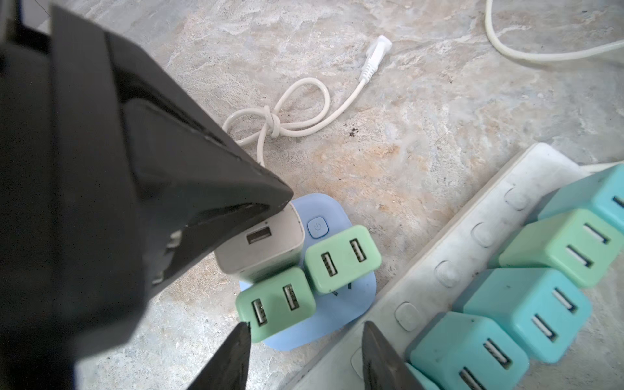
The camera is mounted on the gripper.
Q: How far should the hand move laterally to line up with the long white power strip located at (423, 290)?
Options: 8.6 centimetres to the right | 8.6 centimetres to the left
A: 8.6 centimetres to the right
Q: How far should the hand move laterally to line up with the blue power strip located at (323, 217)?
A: 1.6 centimetres to the right
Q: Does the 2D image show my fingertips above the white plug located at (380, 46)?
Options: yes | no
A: no
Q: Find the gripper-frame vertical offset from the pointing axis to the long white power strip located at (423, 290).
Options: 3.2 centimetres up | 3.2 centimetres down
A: 3.2 centimetres down
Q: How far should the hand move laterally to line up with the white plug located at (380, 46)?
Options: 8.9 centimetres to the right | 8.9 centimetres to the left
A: 8.9 centimetres to the right
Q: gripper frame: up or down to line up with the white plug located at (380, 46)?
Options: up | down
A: up
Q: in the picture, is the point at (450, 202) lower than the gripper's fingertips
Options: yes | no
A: no
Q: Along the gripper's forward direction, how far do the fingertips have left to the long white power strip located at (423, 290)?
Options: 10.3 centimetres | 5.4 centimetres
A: 5.4 centimetres
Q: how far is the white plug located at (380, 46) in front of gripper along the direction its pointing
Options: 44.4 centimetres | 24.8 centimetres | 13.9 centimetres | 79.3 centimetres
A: 24.8 centimetres
